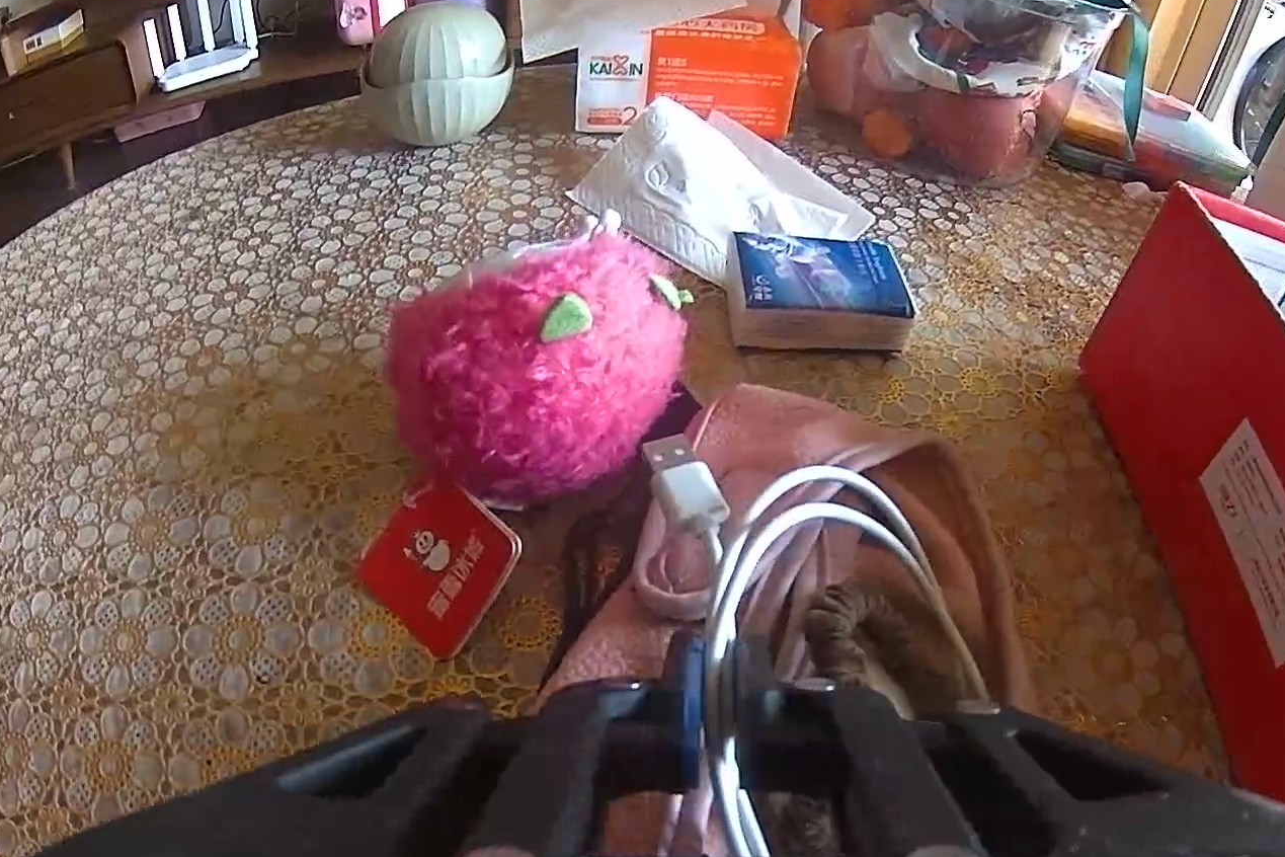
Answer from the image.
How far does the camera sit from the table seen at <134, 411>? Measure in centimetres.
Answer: 24.9 centimetres.
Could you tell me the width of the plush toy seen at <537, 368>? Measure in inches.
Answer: 3.6 inches.
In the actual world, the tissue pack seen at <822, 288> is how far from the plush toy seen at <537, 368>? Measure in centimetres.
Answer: 14.8 centimetres.
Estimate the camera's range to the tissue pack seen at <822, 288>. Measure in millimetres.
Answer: 299 millimetres.
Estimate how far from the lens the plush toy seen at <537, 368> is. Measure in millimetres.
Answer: 190 millimetres.
